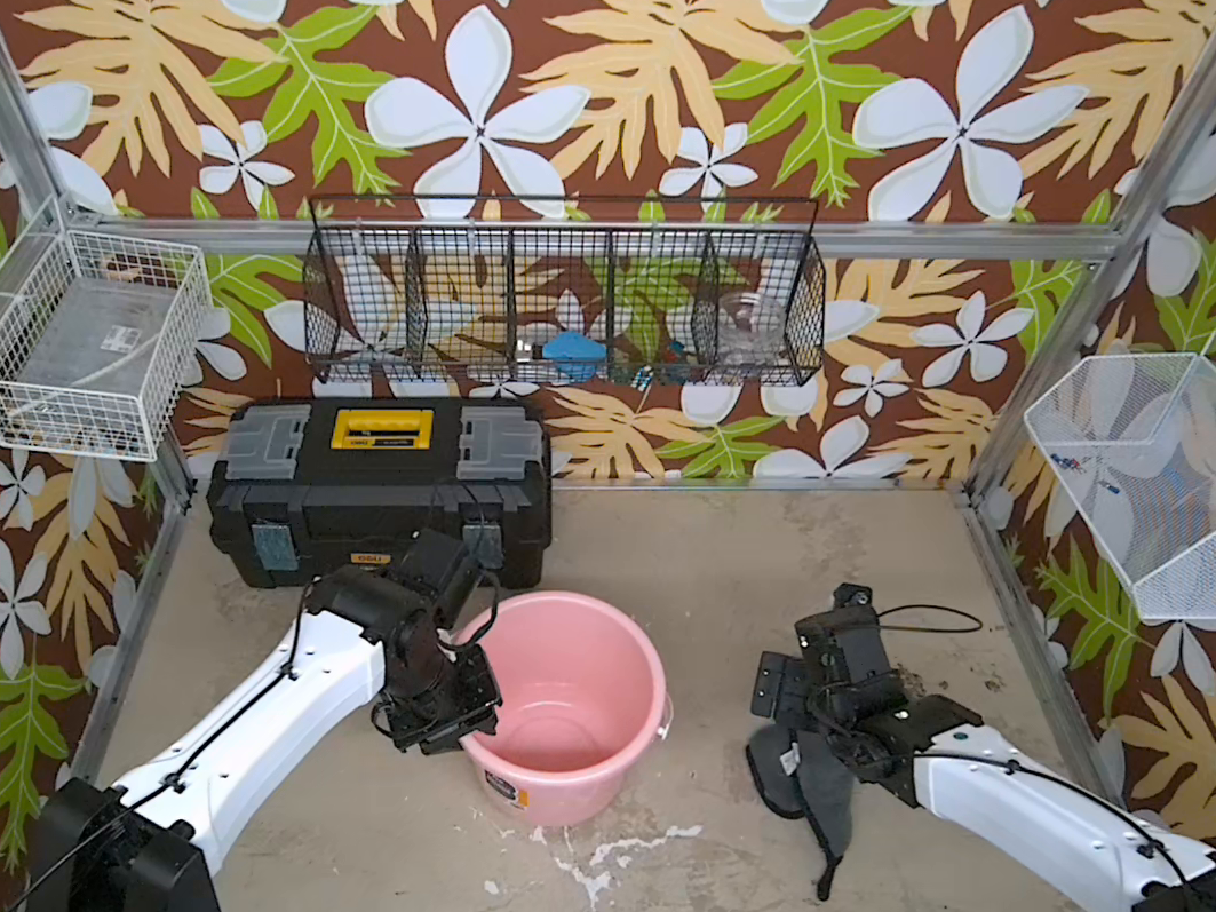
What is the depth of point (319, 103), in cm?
85.1
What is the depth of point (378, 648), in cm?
56.4
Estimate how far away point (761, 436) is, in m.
1.21
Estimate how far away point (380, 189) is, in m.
0.92
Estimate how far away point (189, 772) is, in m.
0.47
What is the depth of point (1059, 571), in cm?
109.7
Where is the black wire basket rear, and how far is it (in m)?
(515, 285), 0.990 m
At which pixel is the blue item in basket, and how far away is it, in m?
(577, 355), 0.962 m
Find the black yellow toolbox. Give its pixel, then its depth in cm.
(312, 493), 98.3 cm
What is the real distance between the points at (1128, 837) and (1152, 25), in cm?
78.5
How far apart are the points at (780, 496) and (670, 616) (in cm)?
28.0
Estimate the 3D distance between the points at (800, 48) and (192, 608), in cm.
95.2
